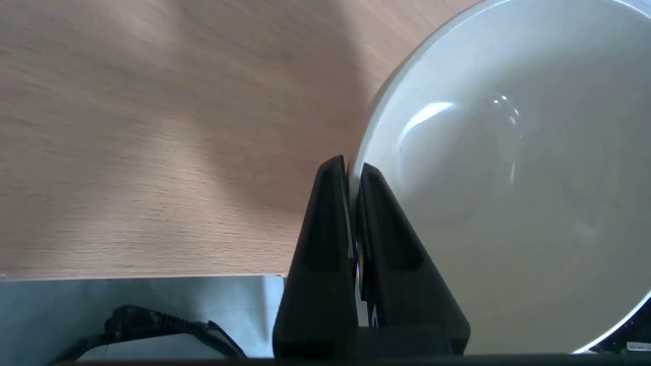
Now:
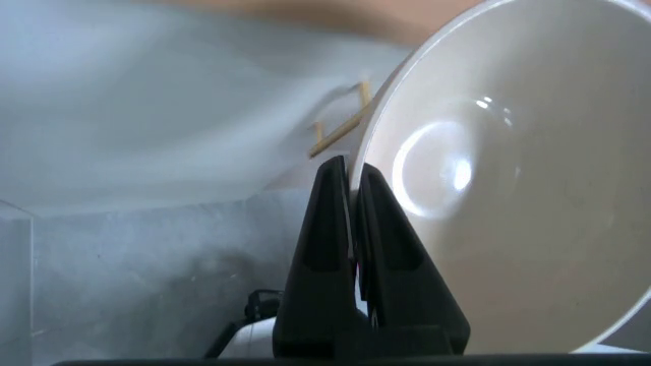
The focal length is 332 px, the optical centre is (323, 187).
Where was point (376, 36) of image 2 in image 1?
hidden
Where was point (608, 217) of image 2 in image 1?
out of view
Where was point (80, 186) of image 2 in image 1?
out of view
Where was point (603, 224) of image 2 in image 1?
out of view
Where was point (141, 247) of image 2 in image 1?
out of view
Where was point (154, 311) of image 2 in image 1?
out of view
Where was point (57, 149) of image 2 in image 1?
out of view
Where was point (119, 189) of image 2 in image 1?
out of view
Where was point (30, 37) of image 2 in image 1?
out of view
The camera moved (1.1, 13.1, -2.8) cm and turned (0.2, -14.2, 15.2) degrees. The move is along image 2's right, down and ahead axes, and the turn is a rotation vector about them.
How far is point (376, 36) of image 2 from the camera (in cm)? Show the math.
In image 1: hidden, so can't triangulate
Estimated depth ≈ 19.7 cm
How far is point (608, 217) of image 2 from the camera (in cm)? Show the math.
In image 1: out of view, so can't triangulate
Estimated depth ≈ 14.5 cm
